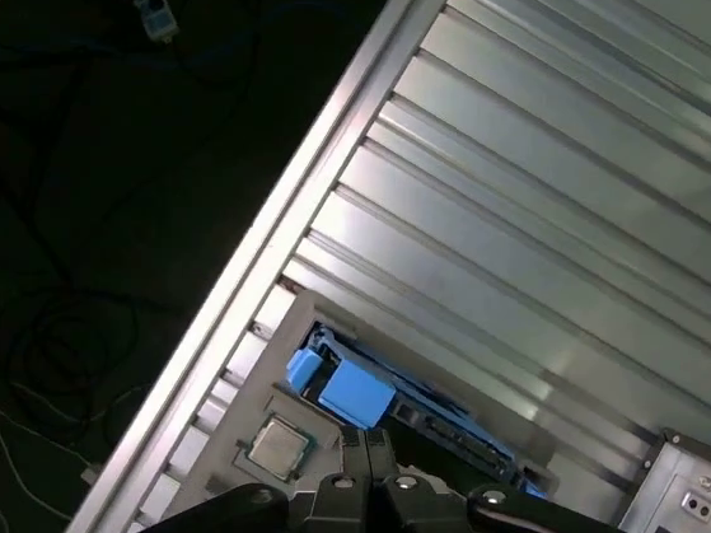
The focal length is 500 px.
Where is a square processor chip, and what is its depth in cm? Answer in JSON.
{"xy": [277, 445], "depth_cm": 34.4}
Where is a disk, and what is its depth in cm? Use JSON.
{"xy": [354, 391], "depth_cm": 20.9}
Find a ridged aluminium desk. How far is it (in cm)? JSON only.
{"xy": [538, 197], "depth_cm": 37.6}
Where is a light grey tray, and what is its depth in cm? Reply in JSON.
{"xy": [261, 377], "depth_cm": 35.8}
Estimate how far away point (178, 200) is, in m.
1.202
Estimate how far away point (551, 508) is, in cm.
10.2
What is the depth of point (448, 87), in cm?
37.8
